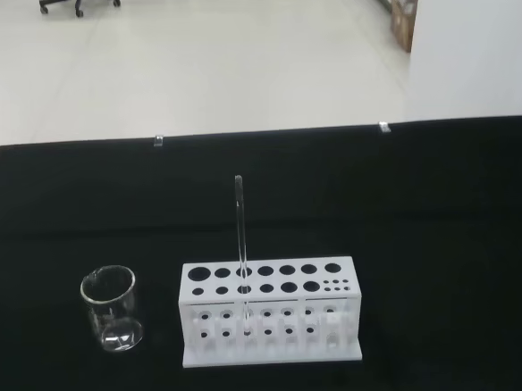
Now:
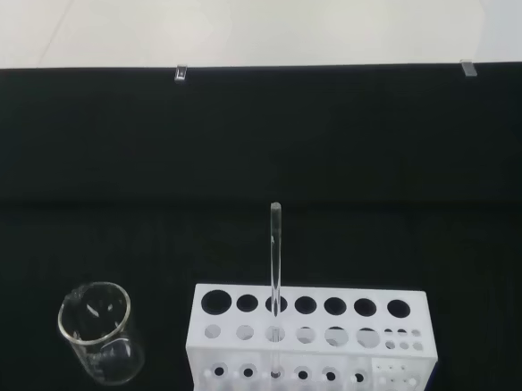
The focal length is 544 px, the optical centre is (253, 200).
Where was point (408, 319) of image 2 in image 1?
[339, 273]
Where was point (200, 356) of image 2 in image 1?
[190, 309]
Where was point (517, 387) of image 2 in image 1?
[428, 328]
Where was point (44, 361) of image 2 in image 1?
[63, 340]
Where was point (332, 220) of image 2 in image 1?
[284, 232]
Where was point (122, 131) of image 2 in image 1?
[114, 182]
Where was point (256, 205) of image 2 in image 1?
[225, 226]
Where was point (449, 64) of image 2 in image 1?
[369, 125]
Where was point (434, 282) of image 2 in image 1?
[364, 266]
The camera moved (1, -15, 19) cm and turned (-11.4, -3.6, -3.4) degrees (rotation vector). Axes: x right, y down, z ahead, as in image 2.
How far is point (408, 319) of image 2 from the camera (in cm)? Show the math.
Match in image 1: (339, 273)
Lens distortion: small
With the camera's turn undone = (339, 273) rotated by (11.4, 3.6, 3.4) degrees = (372, 171)
Disparity in y = 171 - 319 = -148 px
Pixels from centre = 171 - 200 = -29 px
Depth = (focal length * move down - pixels from centre * move ahead) / disparity = (544 * (-15) - (-29) * 19) / (-148) = (-8160 - (-551)) / (-148) = -7609 / (-148) = 51.4 cm
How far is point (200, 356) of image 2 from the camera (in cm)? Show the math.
Match in image 1: (190, 309)
Lens distortion: small
With the camera's turn undone = (190, 309) rotated by (11.4, 3.6, 3.4) degrees = (222, 196)
Disparity in y = 196 - 356 = -160 px
Pixels from centre = 196 - 200 = -4 px
Depth = (focal length * move down - pixels from centre * move ahead) / disparity = (544 * (-15) - (-4) * 19) / (-160) = (-8160 - (-76)) / (-160) = -8084 / (-160) = 50.5 cm
